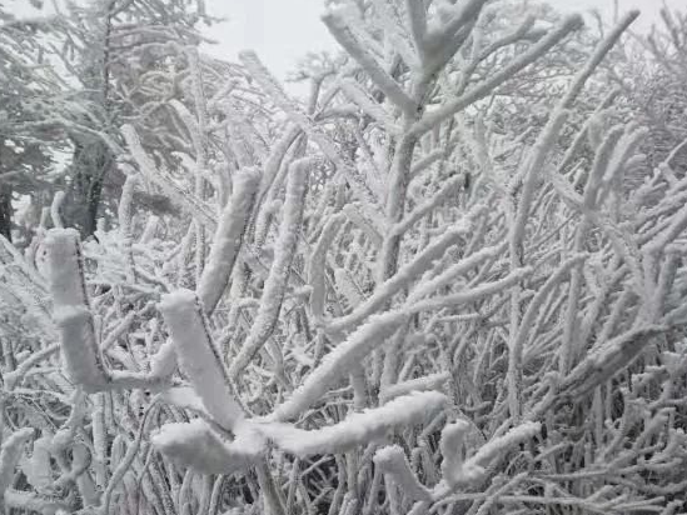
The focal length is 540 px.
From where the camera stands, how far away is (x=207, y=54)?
5899 millimetres

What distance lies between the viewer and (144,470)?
114 centimetres

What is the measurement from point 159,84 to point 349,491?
19.8ft

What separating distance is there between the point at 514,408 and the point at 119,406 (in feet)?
3.22

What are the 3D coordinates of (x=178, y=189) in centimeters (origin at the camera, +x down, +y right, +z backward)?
(-14, -35, -112)

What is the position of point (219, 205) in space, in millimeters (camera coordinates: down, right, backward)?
(-121, -291, -1246)

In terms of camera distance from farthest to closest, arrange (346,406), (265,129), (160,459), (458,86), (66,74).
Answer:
1. (66,74)
2. (265,129)
3. (346,406)
4. (160,459)
5. (458,86)

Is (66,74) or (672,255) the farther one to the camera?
(66,74)

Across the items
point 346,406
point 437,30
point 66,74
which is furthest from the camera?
point 66,74

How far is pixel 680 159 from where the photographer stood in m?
5.74

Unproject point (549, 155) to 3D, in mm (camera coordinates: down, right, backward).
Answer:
(-234, 469, -1314)

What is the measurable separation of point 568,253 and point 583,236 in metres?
0.26

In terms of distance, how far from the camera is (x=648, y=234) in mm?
1563

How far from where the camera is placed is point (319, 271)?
0.84 metres

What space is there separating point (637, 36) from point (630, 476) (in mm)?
4791

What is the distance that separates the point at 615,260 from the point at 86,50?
19.3 ft

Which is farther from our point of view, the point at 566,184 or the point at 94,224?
the point at 94,224

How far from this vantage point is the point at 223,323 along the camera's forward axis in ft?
6.22

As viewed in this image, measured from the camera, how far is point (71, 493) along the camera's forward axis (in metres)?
1.53

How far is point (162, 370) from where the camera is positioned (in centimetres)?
55

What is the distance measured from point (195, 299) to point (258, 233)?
0.72 m

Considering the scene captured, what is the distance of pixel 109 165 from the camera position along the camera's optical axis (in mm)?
5791
